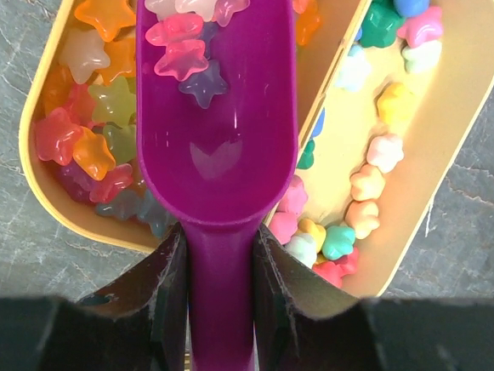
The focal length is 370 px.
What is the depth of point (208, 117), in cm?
15.6
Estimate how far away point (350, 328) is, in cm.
3.9
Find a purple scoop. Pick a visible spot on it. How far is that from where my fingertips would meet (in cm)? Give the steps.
Where the fingertips would meet: pixel (222, 229), depth: about 15.0 cm
Purple scoop: pixel (218, 151), depth: about 15.5 cm
Ahead = object depth - fingertip depth = 15.5 - 15.0 = 0.5 cm
Right of the fingertips: about -0.1 cm
Down from the fingertips: about -3.2 cm
Straight-line distance = sqrt(ahead^2 + right^2 + down^2) = sqrt(0.5^2 + (-0.1)^2 + (-3.2)^2) = 3.2 cm
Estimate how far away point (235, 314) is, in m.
0.122
